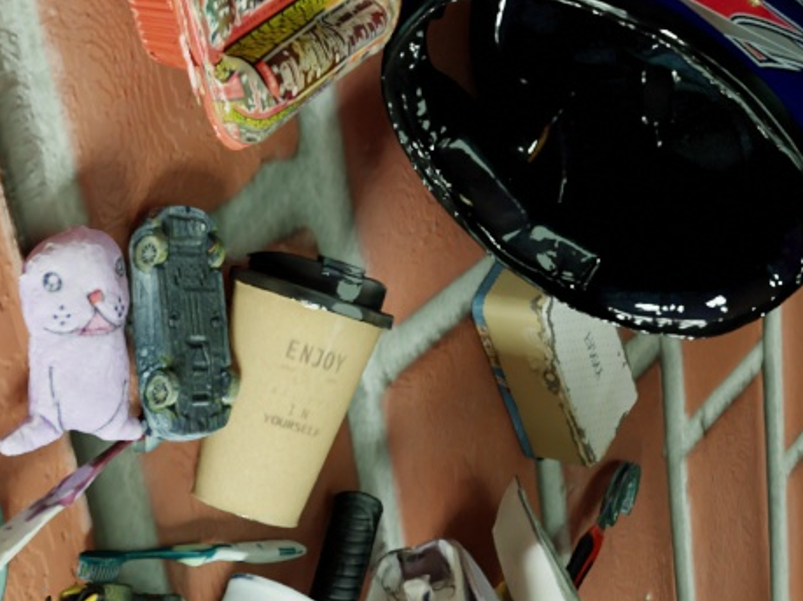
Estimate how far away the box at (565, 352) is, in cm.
114.0
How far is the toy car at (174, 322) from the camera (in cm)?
81.9
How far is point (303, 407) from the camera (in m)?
0.816
